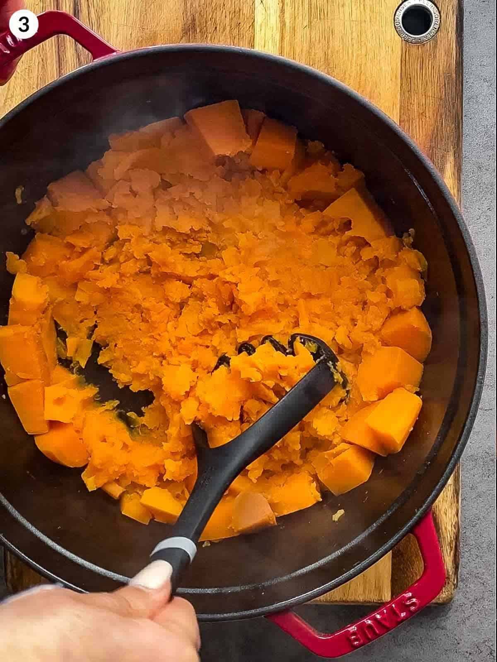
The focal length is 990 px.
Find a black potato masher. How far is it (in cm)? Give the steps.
Position in the image: (244, 449)
Endpoints: (156, 560), (325, 344)
Span in the image = √((325 − 156)² + (560 − 344)²) = 274 px
Real span ≈ 14.7 cm
Distance from the camera = focal length × real span ÷ span in the image = 990 × 14.7 ÷ 274 = 53.1 cm
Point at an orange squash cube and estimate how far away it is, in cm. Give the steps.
Position in the image: (394, 418)
Endpoints: (382, 445), (408, 390)
Span in the image = √((408 − 382)² + (445 − 390)²) = 61 px
Real span ≈ 3.3 cm
Distance from the camera = focal length × real span ÷ span in the image = 990 × 3.3 ÷ 61 = 53.6 cm
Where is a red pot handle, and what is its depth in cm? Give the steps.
Position in the image: (384, 612)
Endpoints: (310, 649), (442, 562)
Span in the image = √((442 − 310)² + (649 − 562)²) = 158 px
Real span ≈ 8.0 cm
Distance from the camera = focal length × real span ÷ span in the image = 990 × 8.0 ÷ 158 = 50.1 cm
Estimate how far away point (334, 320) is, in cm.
56.7
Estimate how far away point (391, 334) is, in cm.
55.3
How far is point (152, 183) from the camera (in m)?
0.574
